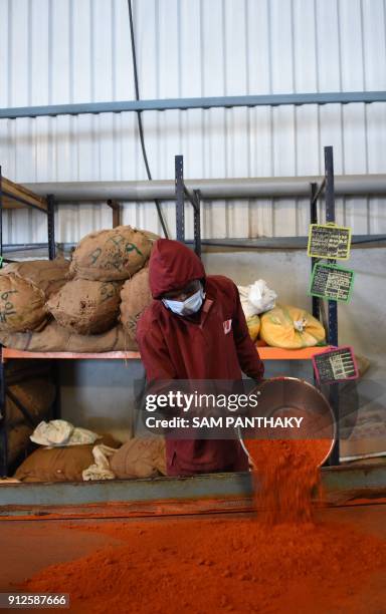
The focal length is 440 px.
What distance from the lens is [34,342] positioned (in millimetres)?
2553

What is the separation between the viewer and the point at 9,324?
96.5 inches

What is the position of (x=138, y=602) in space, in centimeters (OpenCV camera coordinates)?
(-12, 62, 92)

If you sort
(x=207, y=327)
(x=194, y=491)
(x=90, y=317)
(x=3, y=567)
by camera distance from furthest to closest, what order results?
(x=90, y=317), (x=207, y=327), (x=194, y=491), (x=3, y=567)

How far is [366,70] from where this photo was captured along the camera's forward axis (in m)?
3.19

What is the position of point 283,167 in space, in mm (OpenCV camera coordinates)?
(672, -1037, 3219)

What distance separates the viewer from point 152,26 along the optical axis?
324 cm

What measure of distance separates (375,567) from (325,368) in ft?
4.43

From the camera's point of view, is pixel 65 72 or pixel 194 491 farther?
pixel 65 72

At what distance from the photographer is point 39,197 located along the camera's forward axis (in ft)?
9.93

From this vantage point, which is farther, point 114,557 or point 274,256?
point 274,256

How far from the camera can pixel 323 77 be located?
320 cm

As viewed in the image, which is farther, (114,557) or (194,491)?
(194,491)

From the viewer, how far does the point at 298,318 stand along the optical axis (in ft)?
8.20

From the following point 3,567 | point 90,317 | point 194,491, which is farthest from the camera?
point 90,317

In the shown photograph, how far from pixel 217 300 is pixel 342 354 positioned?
2.91ft

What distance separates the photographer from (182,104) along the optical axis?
10.1 ft

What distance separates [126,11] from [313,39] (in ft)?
4.61

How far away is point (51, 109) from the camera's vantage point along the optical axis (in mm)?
3191

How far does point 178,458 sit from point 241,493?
1.42ft

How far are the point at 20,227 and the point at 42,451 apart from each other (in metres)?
1.69

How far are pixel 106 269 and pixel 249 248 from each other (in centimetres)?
124

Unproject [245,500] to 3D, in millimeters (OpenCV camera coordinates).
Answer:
(167, 612, 1377)
